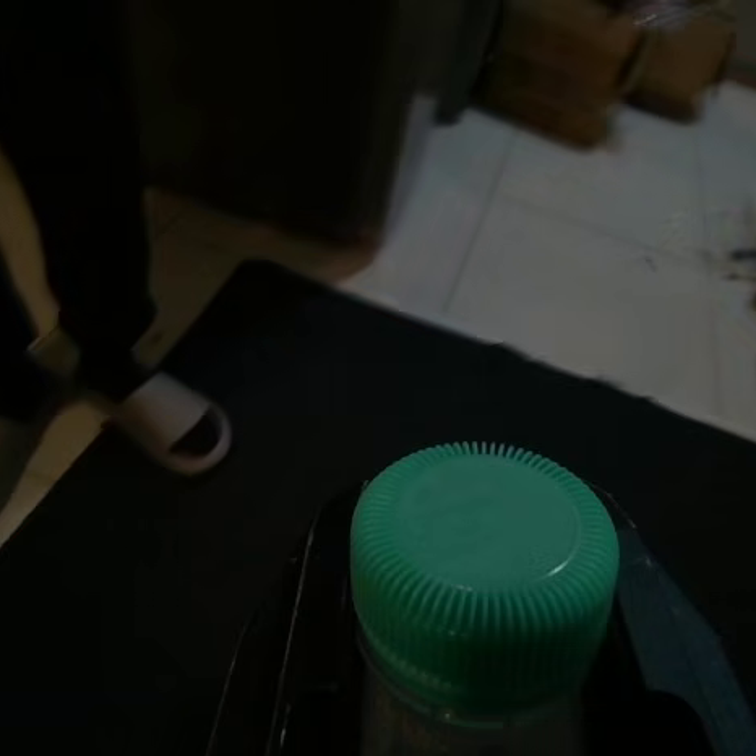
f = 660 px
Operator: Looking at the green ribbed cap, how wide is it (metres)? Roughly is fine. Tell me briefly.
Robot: Looks like 0.03 meters.
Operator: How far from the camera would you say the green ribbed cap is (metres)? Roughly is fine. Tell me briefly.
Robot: About 0.07 meters from the camera.
